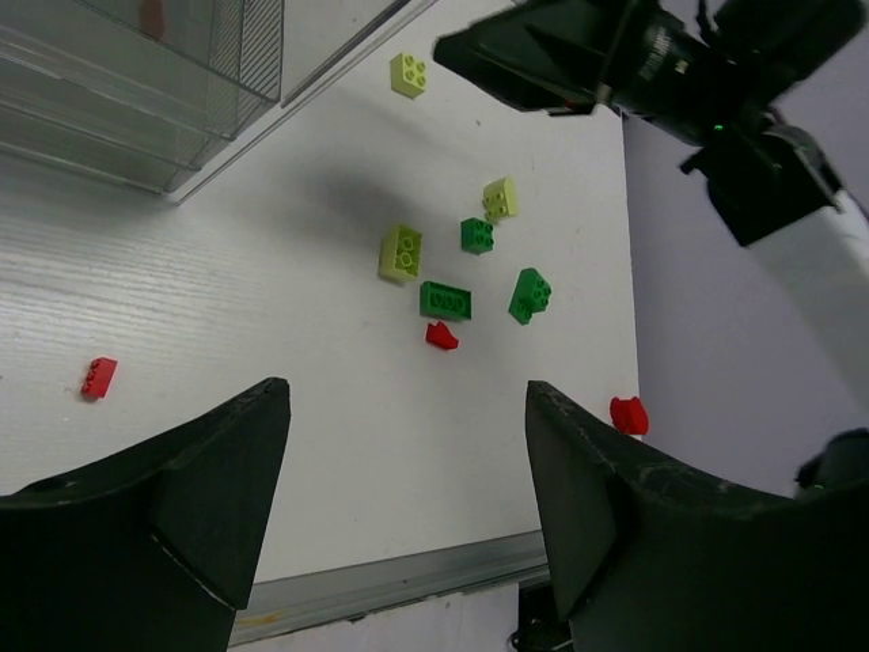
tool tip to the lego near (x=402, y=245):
14.4 inches
